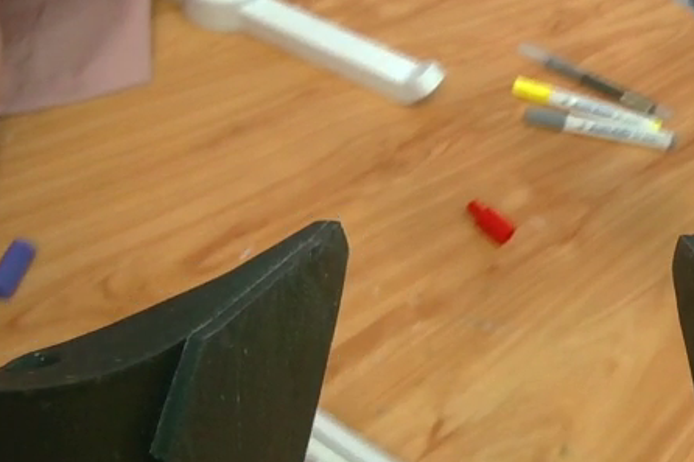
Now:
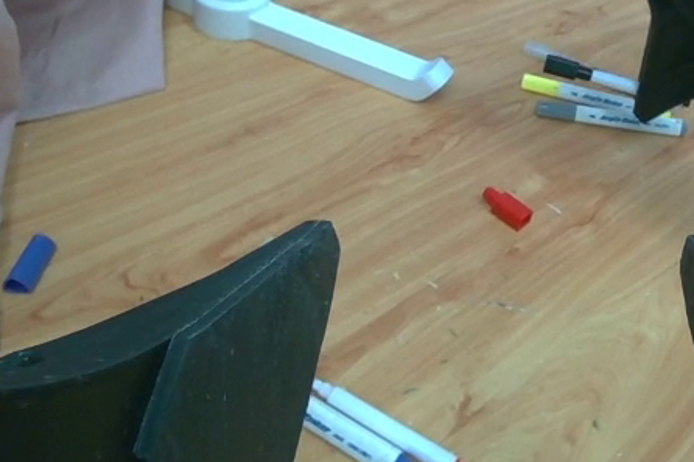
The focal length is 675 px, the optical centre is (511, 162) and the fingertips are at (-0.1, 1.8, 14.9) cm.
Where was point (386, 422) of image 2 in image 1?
[357, 444]
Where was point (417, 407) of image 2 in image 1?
[389, 429]
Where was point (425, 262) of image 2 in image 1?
[405, 277]
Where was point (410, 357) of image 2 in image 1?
[384, 376]
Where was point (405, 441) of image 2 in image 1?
out of view
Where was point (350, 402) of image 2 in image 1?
[322, 423]
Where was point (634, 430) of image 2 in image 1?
[601, 458]
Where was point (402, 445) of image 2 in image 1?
out of view
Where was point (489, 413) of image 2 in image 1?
[460, 437]
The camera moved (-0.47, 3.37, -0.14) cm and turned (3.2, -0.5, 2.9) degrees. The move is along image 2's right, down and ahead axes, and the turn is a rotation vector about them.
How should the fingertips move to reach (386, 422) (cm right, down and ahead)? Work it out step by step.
Same point in image 1: (357, 444)
Lens distortion: small
With the camera's turn undone = (357, 444) rotated by (-3.2, 0.5, -2.9) degrees = (375, 496)
Shift in y = 496 − 422 = 74 px
Pixels from centre = 496 − 162 = 334 px
Depth = (focal length × move down − pixels from centre × move ahead) / shift = (675 × 3.37 − 334 × (-0.14)) / 74 = (2274.75 − (-46.76)) / 74 = 2321.51 / 74 = 31.4 cm
Right of the camera = (x − centre x) × depth / focal length = (386 − 511) × 31.4 / 675 = -5.8 cm
Down from the camera = (y − centre y) × depth / focal length = (422 − 162) × 31.4 / 675 = 12.1 cm
Offset = (right, down, depth) − fingertips = (-5.8, 12.1, 31.4) − (-0.1, 1.8, 14.9) = (-5.7, 10.3, 16.5) cm
Between the fingers? no
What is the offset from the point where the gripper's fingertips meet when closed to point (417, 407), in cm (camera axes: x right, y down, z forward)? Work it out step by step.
Same point in image 1: (389, 429)
Lens distortion: small
With the camera's turn undone = (389, 429) rotated by (-3.2, 0.5, -2.9) degrees = (407, 479)
Shift in y = 479 − 407 = 72 px
Pixels from centre = 479 − 162 = 317 px
Depth = (focal length × move down − pixels from centre × move ahead) / shift = (675 × 3.37 − 317 × (-0.14)) / 72 = (2274.75 − (-44.38)) / 72 = 2319.13 / 72 = 32.2 cm
Right of the camera = (x − centre x) × depth / focal length = (417 − 511) × 32.2 / 675 = -4.5 cm
Down from the camera = (y − centre y) × depth / focal length = (407 − 162) × 32.2 / 675 = 11.7 cm
Offset = (right, down, depth) − fingertips = (-4.5, 11.7, 32.2) − (-0.1, 1.8, 14.9) = (-4.4, 9.9, 17.3) cm
Between the fingers? no
